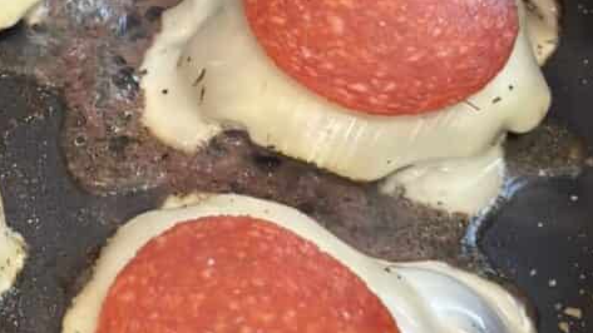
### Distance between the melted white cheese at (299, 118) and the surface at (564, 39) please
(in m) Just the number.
0.089

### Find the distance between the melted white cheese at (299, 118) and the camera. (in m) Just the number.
0.618

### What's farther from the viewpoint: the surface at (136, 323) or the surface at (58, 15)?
surface at (58, 15)

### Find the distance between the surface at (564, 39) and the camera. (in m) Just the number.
0.646

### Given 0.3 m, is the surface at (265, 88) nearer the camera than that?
no

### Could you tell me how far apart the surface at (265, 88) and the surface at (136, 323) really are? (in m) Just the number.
0.092

